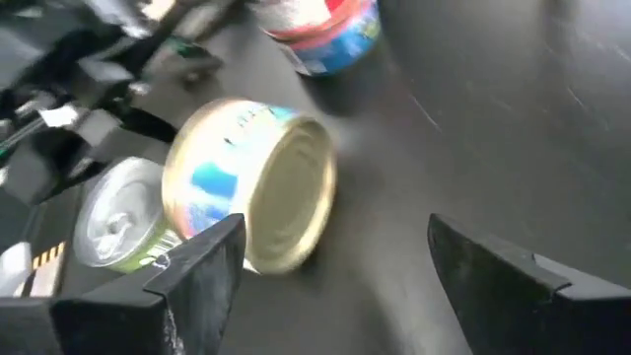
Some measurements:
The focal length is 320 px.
Query: In a 1x2 grid whose cells are indexed by decreasing x, which cell contains the silver lid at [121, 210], column 0 or column 1?
Result: Column 1.
Query: Which way should the gripper drift, right or left, to bump into the silver lid?
Result: Left.
